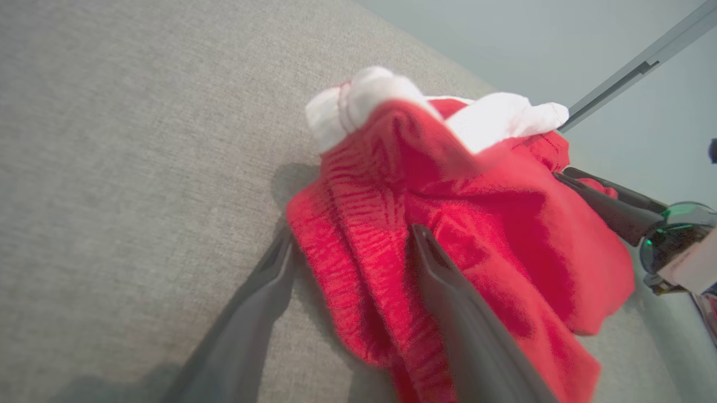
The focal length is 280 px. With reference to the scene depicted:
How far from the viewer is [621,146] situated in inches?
30.17

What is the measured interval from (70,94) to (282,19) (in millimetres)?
131

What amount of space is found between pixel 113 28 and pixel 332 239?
0.448 ft

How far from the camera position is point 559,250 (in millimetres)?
107

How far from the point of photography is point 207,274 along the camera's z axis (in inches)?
3.44

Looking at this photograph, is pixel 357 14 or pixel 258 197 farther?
pixel 357 14

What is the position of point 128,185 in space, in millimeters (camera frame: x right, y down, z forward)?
(-76, -5, 90)

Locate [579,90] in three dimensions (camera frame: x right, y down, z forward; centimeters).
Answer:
(53.2, -26.7, 65.6)

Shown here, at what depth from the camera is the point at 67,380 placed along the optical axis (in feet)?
0.205

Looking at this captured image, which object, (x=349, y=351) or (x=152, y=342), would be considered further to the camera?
(x=349, y=351)

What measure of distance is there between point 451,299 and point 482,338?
0.012 meters

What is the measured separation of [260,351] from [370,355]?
4.1cm

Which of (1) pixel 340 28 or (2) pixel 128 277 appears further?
(1) pixel 340 28

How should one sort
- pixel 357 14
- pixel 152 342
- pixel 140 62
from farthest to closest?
pixel 357 14
pixel 140 62
pixel 152 342

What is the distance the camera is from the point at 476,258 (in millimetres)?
103

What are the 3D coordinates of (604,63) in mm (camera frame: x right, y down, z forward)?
(546, -308, 601)

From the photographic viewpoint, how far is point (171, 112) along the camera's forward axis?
0.110 metres

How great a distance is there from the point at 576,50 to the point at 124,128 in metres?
0.800

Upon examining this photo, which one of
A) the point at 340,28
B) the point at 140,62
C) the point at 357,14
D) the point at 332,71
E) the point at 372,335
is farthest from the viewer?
the point at 357,14

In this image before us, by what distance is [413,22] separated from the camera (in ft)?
1.905

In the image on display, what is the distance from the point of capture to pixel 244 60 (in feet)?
0.471

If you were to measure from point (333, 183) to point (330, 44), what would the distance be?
146 mm

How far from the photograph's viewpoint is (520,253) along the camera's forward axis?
4.47 inches
